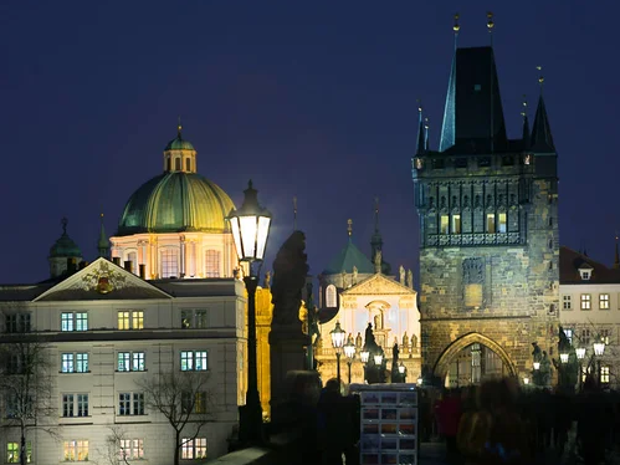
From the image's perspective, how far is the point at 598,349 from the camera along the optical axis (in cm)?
4750

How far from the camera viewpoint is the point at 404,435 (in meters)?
21.8

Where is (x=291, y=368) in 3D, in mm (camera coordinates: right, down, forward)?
(-329, 2402, 26802)

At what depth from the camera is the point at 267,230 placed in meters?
19.8

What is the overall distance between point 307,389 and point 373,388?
6.06 feet

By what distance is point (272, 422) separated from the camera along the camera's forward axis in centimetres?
2279

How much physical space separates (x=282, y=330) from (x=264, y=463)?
988 cm

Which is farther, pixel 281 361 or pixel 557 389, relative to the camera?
pixel 557 389

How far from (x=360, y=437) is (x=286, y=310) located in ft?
18.8

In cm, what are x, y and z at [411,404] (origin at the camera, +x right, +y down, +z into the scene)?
(146, 247, 2174)

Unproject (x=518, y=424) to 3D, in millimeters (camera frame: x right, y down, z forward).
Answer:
(1891, 1739, 13723)

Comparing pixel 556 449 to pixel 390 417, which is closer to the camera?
pixel 390 417

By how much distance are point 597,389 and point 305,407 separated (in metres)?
4.81

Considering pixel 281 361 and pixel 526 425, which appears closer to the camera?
pixel 526 425

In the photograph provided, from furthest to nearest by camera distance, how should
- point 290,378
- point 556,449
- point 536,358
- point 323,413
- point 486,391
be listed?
1. point 536,358
2. point 556,449
3. point 290,378
4. point 323,413
5. point 486,391

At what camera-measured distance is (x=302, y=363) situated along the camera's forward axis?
88.0 feet

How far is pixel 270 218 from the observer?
1996 cm

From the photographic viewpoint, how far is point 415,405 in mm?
21666

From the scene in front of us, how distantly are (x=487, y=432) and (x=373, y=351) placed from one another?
112 ft

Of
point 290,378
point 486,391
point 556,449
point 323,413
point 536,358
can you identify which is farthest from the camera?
point 536,358

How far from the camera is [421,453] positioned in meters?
29.9

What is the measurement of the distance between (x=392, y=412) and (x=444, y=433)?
4.92 meters

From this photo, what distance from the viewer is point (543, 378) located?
7297 cm
